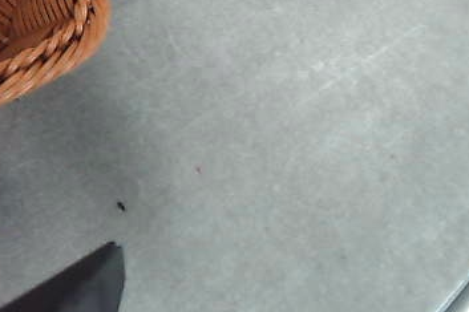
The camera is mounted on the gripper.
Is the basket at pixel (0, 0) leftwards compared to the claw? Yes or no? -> Yes
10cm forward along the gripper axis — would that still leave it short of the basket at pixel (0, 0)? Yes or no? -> Yes
